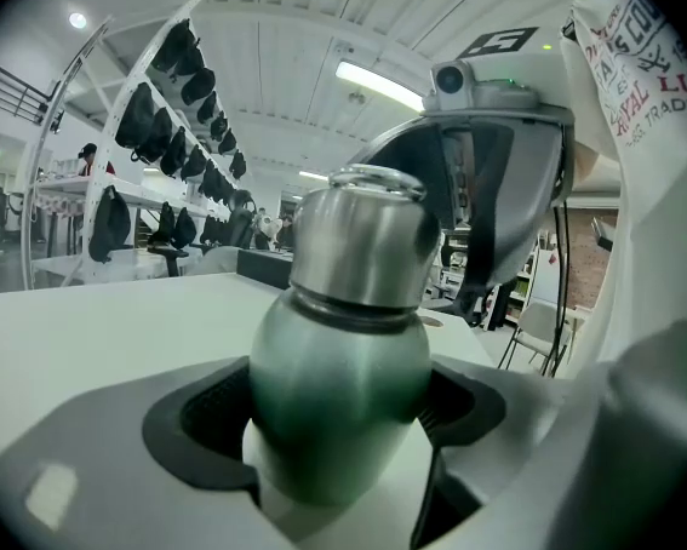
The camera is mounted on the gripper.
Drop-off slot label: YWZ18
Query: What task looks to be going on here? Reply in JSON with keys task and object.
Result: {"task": "grasping or holding a bottle", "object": "green bottle with metal lid"}
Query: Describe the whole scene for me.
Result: A green bottle with a shiny metal lid sits between dark gripper pads, above a white table. Behind it there's a white rack hung with rows of black bag-like items, plus a grey robot-like machine with a camera on top. The room is a bright indoor workspace with ceiling lights, a chair on the right and a few people in the back.
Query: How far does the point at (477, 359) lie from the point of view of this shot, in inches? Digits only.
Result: 8.9
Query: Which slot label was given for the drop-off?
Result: YWZ18
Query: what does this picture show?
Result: A wide-angle wrist view of a gripper around a green, metal-topped bottle in a workshop-like room.
